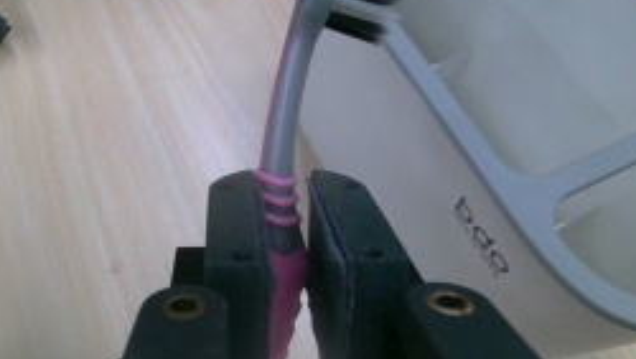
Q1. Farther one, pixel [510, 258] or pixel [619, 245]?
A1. Pixel [619, 245].

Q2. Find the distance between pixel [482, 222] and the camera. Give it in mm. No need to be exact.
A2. 138 millimeters.

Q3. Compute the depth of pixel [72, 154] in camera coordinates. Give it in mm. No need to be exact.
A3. 248 millimeters.

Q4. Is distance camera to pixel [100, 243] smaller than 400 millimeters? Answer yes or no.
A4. Yes.

